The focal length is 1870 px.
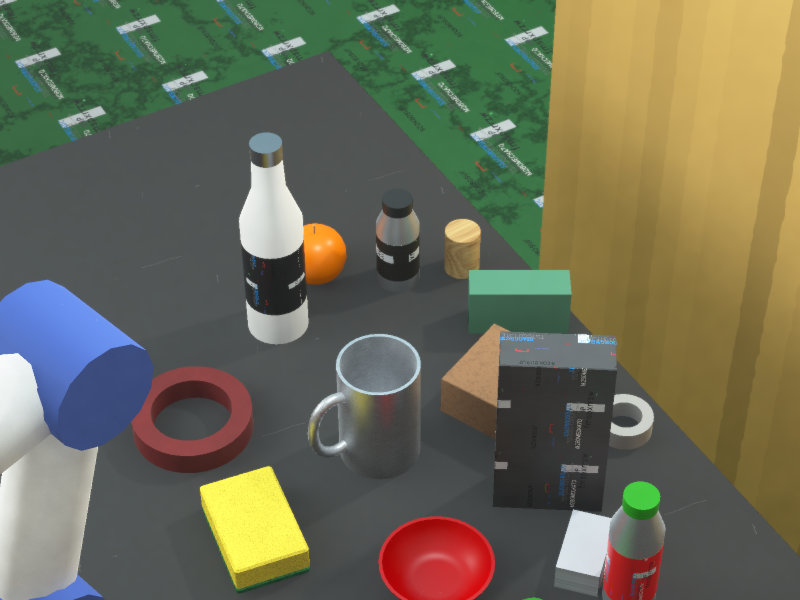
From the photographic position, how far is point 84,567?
164.6 centimetres

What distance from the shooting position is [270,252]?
1.756 metres

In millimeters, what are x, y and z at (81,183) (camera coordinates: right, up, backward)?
(-343, 125, -2017)

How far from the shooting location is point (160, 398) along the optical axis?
1.767 meters

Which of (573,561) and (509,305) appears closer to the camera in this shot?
(573,561)

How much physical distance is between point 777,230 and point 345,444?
0.650m

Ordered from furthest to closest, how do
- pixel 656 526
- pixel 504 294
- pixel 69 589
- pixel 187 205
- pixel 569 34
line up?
pixel 569 34 → pixel 187 205 → pixel 504 294 → pixel 656 526 → pixel 69 589

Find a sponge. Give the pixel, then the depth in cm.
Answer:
(254, 529), 163.5 cm

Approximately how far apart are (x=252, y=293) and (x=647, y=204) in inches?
27.72

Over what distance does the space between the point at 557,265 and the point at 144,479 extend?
102.9 centimetres

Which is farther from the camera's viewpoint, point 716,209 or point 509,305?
point 716,209

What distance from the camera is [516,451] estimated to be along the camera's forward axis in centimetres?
163.7

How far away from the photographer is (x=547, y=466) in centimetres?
164.9

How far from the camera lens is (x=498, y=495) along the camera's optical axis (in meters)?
1.680

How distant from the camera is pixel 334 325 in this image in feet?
6.102

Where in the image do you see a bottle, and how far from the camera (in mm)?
(634, 546), 1539 mm

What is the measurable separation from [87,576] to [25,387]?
0.456 m

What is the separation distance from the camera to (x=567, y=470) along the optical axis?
165.1cm

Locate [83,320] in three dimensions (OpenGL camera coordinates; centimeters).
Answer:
(-21.0, -1.4, -124.5)
